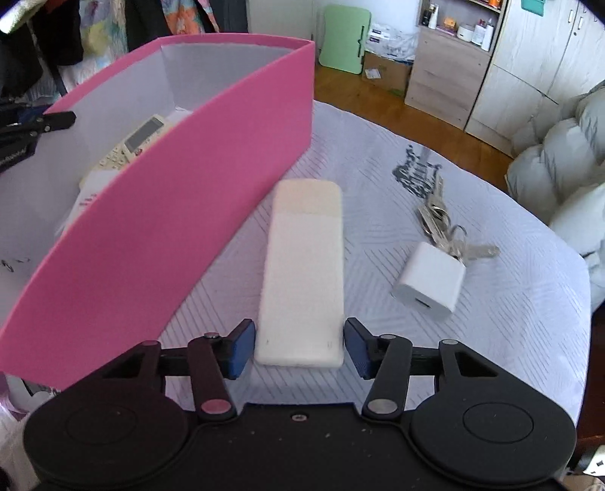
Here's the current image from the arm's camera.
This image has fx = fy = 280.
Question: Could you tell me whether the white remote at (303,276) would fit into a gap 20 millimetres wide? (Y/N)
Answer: N

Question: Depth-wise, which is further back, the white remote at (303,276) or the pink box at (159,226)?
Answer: the white remote

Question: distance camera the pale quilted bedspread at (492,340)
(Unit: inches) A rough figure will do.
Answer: approximately 7 inches

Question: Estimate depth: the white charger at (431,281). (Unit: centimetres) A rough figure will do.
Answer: approximately 18 centimetres

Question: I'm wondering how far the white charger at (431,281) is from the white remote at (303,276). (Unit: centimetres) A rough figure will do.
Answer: approximately 9 centimetres

